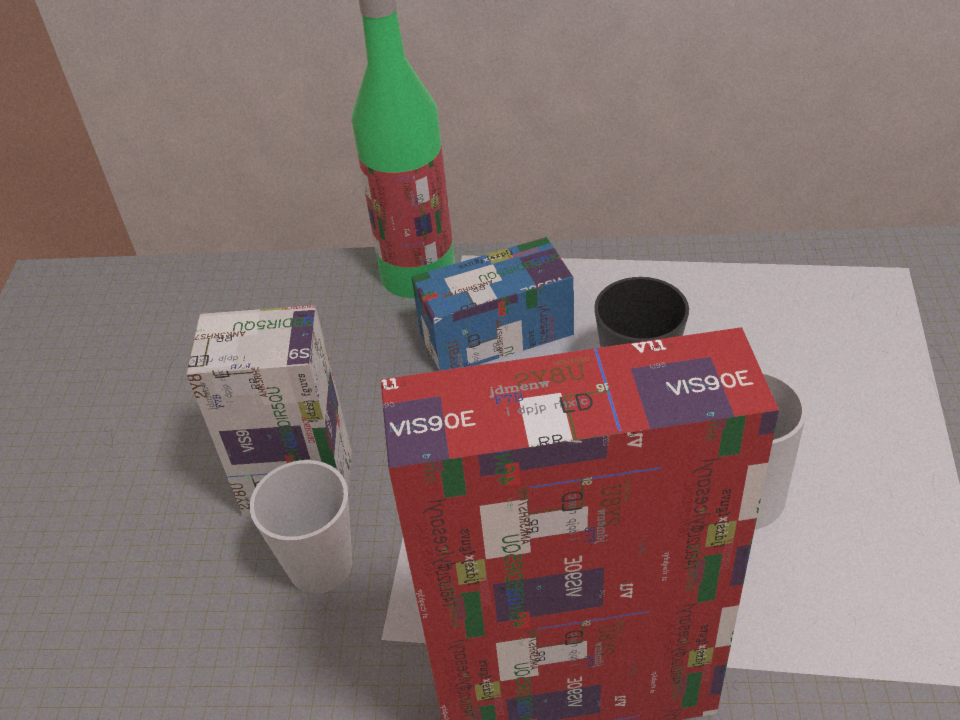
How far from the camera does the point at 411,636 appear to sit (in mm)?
769

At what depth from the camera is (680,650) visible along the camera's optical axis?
640 millimetres

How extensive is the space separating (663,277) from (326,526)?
0.45 metres

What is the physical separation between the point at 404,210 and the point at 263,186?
484 mm

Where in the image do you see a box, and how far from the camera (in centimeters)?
(582, 524), 53.1 centimeters

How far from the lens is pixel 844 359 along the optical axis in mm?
929

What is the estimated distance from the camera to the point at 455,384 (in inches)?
20.12

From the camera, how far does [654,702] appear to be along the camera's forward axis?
68.6cm

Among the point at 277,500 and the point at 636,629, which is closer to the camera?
the point at 636,629

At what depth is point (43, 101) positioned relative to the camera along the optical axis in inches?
99.48

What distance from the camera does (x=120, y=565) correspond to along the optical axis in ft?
2.73

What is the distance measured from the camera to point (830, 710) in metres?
0.71

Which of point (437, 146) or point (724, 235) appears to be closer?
point (437, 146)

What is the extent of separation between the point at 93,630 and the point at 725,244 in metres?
0.68

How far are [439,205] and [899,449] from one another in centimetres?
45.1

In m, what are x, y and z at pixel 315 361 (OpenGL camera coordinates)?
(-0.119, -0.001, -0.757)

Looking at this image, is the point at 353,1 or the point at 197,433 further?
the point at 353,1

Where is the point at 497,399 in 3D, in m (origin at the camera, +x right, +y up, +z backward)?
(0.008, -0.019, -0.502)
